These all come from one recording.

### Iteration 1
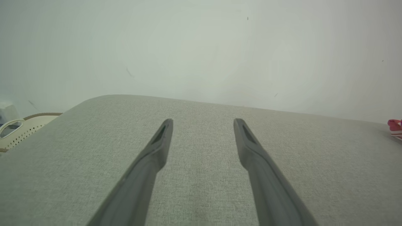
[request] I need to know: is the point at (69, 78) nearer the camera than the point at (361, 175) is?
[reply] no
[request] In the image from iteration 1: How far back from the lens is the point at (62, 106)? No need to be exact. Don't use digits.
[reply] twenty-four inches

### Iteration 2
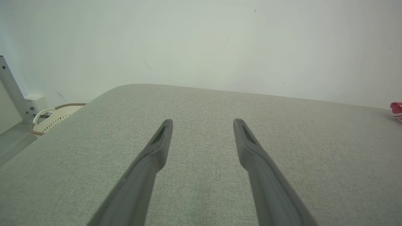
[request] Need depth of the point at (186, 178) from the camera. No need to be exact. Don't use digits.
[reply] eight inches
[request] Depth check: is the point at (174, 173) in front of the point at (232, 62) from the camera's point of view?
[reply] yes
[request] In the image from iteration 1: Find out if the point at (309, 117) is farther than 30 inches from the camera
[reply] no
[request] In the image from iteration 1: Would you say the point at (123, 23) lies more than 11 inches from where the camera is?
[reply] yes
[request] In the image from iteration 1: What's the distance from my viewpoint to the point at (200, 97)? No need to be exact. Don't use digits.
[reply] twenty-three inches
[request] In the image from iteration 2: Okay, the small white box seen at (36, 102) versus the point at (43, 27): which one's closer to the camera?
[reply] the point at (43, 27)
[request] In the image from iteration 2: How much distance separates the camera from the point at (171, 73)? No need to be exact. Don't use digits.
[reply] twenty-five inches
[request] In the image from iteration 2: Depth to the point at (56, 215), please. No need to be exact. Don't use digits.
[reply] six inches
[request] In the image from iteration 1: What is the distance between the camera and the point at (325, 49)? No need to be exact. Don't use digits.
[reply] twenty inches
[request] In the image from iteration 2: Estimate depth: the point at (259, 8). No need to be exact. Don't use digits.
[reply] twenty inches
